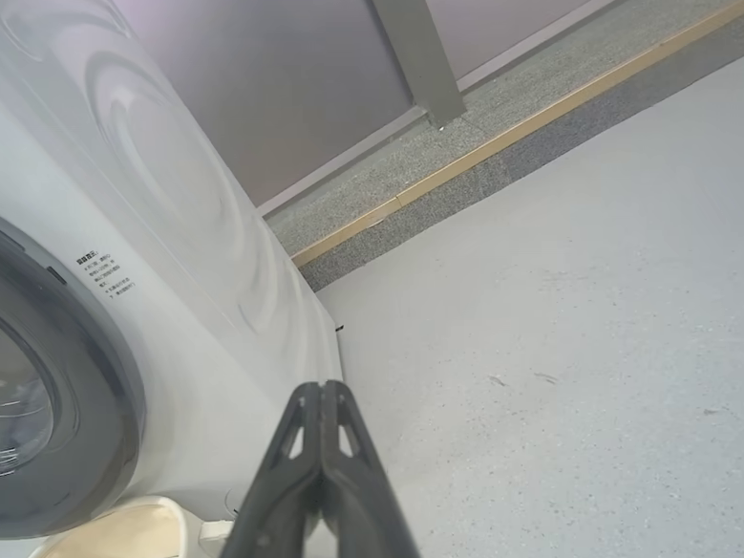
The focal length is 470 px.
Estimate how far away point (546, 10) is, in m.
1.153
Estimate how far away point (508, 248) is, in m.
0.894
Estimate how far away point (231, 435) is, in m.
0.546
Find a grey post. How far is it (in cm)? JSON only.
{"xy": [415, 52], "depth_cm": 110.8}
